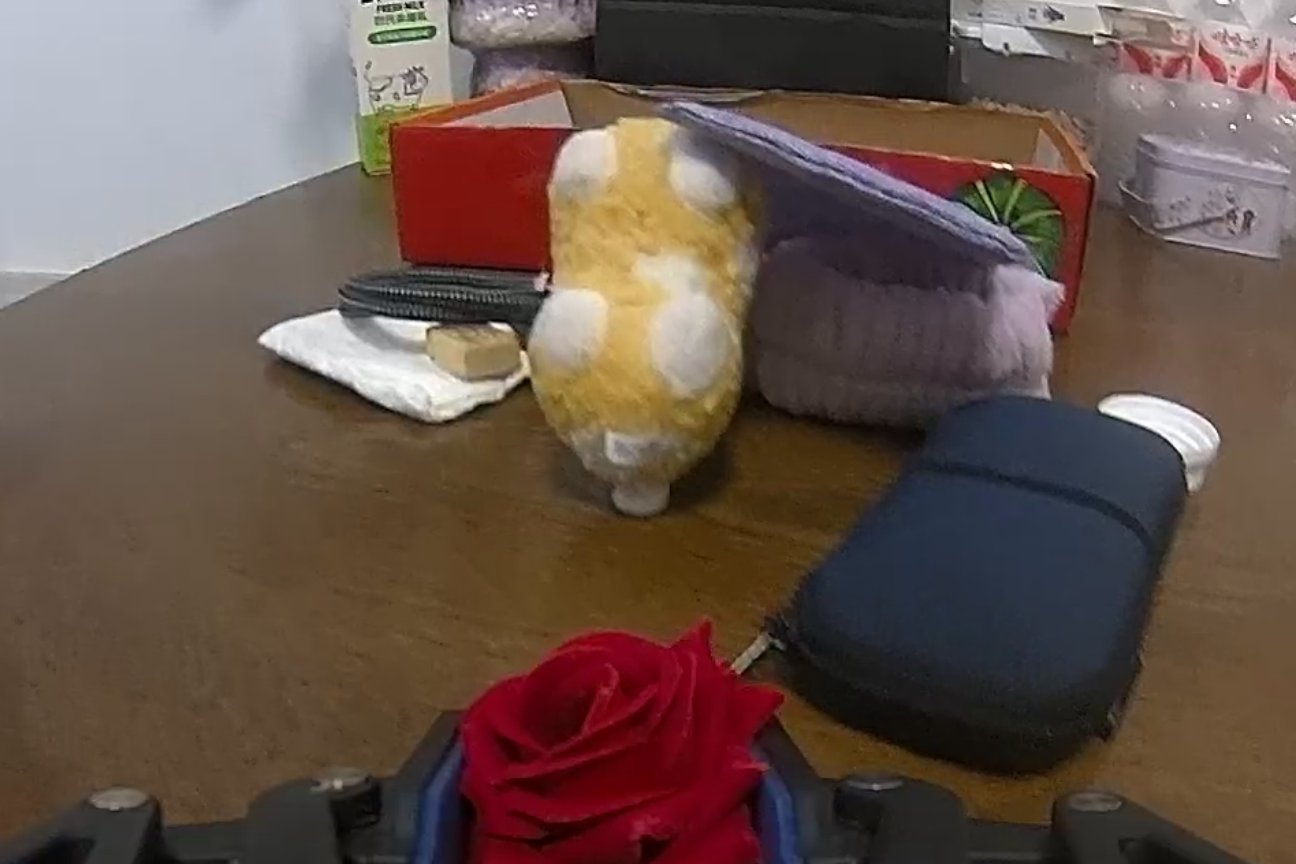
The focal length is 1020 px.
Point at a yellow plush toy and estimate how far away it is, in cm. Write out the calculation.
Pixel: (654, 222)
Edges: (618, 509), (665, 122)
Size in pixels = sqrt((665 - 618)^2 + (509 - 122)^2) = 390 px
Real size: about 10.6 cm
Distance = focal length * real size / size in pixels = 1020 * 10.6 / 390 = 27.7 cm
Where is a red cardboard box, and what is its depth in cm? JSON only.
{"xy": [470, 166], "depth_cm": 46.7}
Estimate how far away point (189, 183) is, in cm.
102.2
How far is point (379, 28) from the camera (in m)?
0.697
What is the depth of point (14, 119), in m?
1.064
